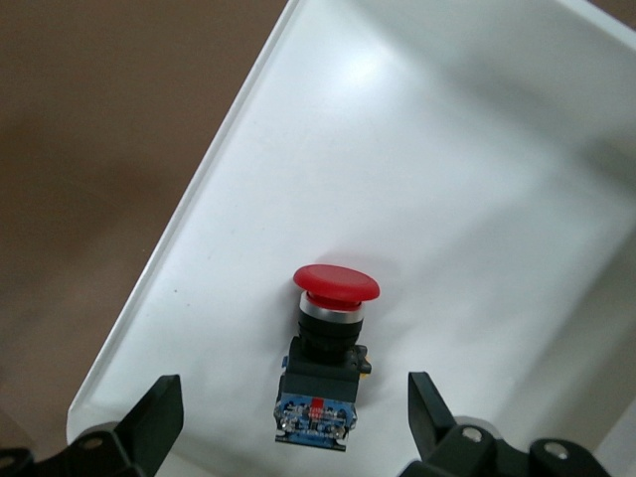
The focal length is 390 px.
[INFO] true distance point (x=221, y=106) to the button at (x=327, y=353): 5.1 in
[INFO] depth to point (x=180, y=114): 7.5 in
[INFO] the button at (x=327, y=353) z distance from camera: 6.7 in
[INFO] sensor-to-point (x=207, y=429) distance: 8.3 in
[INFO] camera depth of point (x=114, y=218): 7.8 in
[INFO] point-to-point distance point (x=26, y=351)–point (x=207, y=429): 4.3 in
[INFO] Euclidean distance point (x=322, y=110) to point (x=114, y=218): 4.7 in
